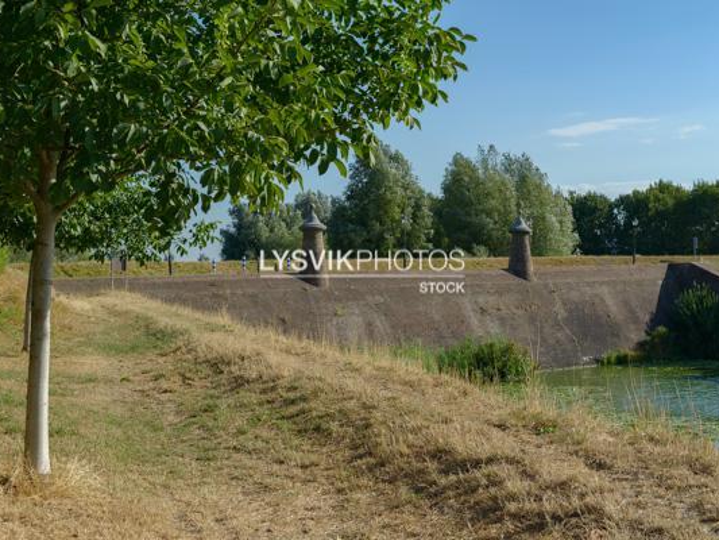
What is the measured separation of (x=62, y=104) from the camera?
4.05 m

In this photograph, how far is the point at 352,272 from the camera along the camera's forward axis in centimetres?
3187

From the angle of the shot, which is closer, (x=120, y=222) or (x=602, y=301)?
(x=120, y=222)

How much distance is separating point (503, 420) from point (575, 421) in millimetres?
738

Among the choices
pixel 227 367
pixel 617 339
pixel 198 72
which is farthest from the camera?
pixel 617 339

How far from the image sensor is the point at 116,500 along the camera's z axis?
5892 millimetres

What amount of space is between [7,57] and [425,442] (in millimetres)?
4792

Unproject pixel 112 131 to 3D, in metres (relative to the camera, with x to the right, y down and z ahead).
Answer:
(-1.42, -0.79, 4.16)

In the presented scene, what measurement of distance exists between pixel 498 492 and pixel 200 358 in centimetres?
824

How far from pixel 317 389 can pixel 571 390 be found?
4.99 m

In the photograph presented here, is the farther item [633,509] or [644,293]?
[644,293]

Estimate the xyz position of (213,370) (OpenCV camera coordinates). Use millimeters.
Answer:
(-2381, 1643, 11807)

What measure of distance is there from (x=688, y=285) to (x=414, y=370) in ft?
111

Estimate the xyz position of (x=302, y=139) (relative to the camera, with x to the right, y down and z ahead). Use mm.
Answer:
(-379, -872, 4825)

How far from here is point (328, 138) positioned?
5.21 meters

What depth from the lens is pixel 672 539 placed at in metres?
4.41

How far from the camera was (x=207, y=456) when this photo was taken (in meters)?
7.82

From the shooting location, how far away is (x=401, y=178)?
170 feet

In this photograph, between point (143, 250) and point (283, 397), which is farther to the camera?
point (143, 250)

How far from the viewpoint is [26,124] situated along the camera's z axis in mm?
4542

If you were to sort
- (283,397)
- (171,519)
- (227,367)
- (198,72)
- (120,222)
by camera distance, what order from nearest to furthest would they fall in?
(198,72), (171,519), (283,397), (227,367), (120,222)

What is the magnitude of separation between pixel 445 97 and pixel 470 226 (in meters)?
50.3

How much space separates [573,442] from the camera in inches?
262
